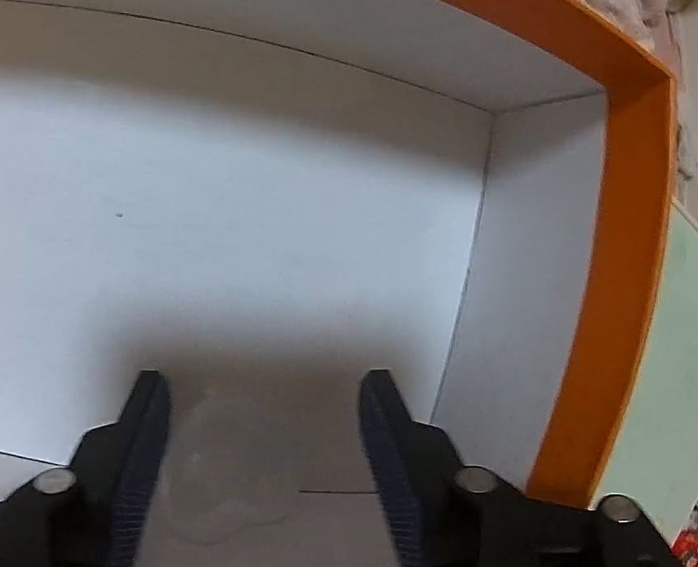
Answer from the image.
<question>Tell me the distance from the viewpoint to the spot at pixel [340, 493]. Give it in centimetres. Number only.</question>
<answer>14.2</answer>
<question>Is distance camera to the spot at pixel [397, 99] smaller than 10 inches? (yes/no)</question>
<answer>yes</answer>
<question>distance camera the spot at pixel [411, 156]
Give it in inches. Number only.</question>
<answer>5.3</answer>
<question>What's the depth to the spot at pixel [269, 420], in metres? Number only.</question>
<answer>0.129</answer>
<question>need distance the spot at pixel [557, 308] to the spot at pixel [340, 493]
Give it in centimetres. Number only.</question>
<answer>8.1</answer>
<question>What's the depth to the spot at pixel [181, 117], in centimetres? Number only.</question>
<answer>11.1</answer>
